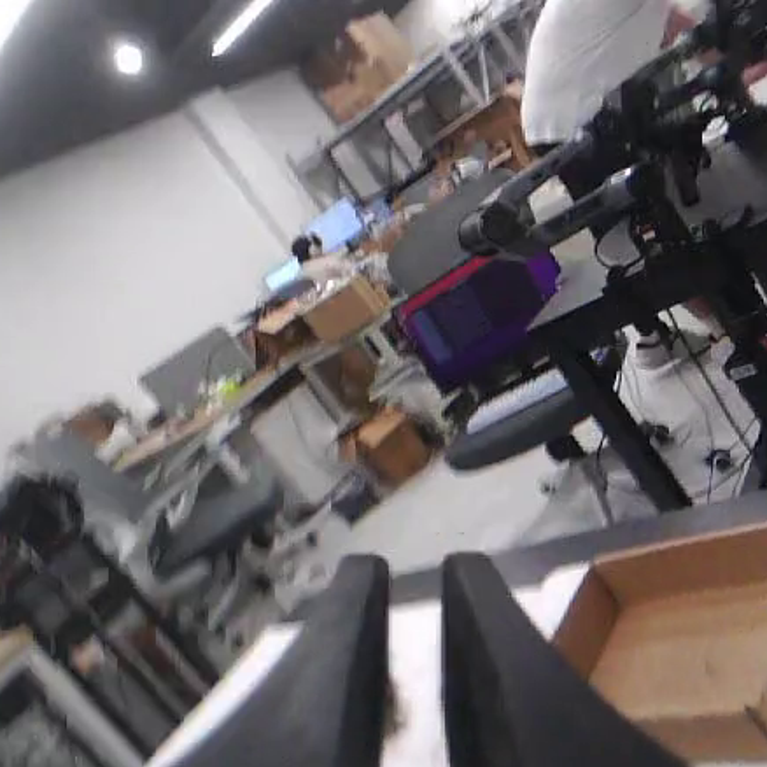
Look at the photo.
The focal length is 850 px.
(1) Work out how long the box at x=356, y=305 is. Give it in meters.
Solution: 0.34 m
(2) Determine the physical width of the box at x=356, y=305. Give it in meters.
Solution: 0.21 m
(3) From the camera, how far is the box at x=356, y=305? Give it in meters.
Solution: 3.80 m
